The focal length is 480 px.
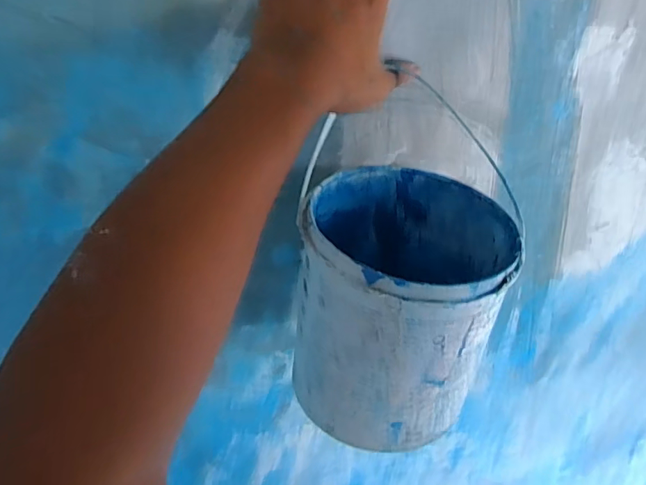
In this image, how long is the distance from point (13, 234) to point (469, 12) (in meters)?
0.407

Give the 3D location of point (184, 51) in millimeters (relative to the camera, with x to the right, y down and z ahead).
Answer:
(-96, -139, 373)

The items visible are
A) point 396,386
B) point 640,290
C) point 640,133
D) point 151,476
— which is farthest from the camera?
point 640,290

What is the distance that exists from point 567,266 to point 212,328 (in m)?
0.505

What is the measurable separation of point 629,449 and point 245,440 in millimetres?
868

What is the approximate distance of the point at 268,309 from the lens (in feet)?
1.727

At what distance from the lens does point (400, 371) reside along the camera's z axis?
1.188ft

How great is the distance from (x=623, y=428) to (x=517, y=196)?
703 mm

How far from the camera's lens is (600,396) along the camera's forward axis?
0.806m

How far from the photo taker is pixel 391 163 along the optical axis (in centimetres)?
45.8

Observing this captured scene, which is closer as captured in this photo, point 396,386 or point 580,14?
point 396,386

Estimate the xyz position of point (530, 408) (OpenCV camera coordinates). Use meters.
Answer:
(0.357, 0.284, 0.778)

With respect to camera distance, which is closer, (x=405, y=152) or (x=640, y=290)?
(x=405, y=152)

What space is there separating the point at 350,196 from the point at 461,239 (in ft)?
0.391

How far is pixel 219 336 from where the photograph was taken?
0.265 meters

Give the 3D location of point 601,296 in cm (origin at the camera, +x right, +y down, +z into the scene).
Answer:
(40.7, 7.9, 64.7)

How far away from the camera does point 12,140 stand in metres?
0.381

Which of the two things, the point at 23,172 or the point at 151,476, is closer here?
the point at 151,476

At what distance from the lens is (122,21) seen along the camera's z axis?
0.354m

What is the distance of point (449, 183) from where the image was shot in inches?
17.68

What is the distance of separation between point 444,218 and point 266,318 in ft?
0.710

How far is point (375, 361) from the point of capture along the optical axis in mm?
362

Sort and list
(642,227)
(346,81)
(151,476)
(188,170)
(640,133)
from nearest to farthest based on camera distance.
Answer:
(151,476)
(188,170)
(346,81)
(640,133)
(642,227)
